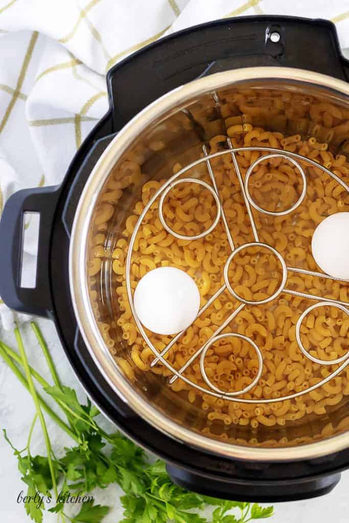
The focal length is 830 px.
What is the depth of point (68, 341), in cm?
53.9
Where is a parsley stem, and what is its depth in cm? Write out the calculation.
Location: (37, 407)
Edges: (16, 327), (57, 496)
Span in pixels = √((57 − 16)² + (496 − 327)²) = 174 px
Real span ≈ 13.3 cm
Distance from the camera = focal length × real span ÷ span in pixels = 830 × 13.3 ÷ 174 = 63.4 cm
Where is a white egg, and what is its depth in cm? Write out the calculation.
Location: (166, 300)
Edges: (166, 333), (167, 266)
Span in pixels = √((167 − 166)² + (333 − 266)²) = 67 px
Real span ≈ 4.5 cm
Distance from the camera = focal length × real span ÷ span in pixels = 830 × 4.5 ÷ 67 = 55.7 cm
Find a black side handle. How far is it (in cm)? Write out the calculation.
Location: (254, 486)
Edges: (173, 482), (330, 490)
Span in pixels = √((330 − 173)² + (490 − 482)²) = 157 px
Real span ≈ 10.2 cm
Distance from the camera = focal length × real span ÷ span in pixels = 830 × 10.2 ÷ 157 = 53.9 cm
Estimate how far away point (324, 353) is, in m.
0.577
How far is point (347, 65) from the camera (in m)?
0.524
